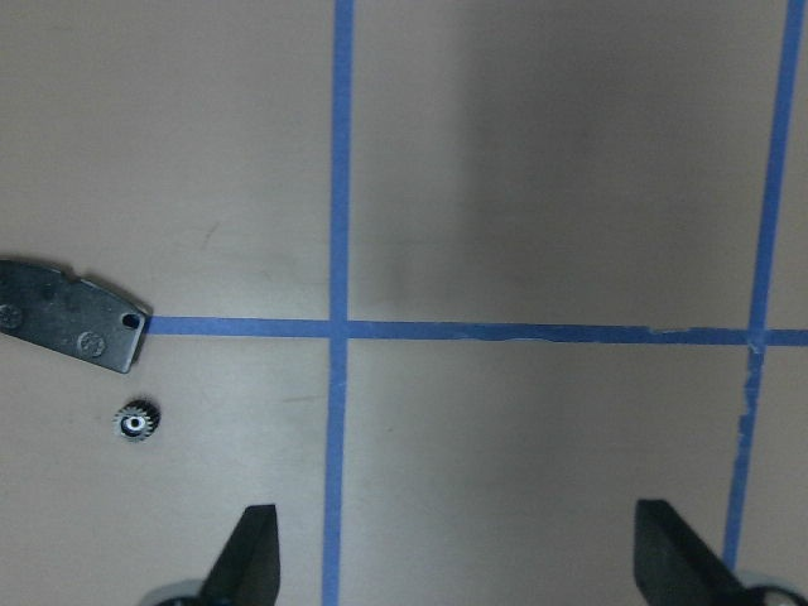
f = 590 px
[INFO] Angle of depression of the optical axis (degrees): 82
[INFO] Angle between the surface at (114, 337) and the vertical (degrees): 88
